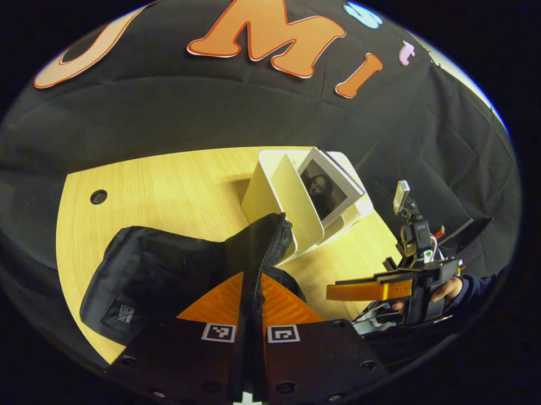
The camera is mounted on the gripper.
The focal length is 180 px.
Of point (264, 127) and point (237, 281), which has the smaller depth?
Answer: point (237, 281)
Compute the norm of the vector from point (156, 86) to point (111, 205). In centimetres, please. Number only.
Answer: 37.7
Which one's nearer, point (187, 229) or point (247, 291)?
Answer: point (247, 291)
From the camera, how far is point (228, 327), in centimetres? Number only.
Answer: 6.3
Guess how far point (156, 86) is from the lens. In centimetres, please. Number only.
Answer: 27.9
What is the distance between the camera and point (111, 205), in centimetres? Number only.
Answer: 35.1
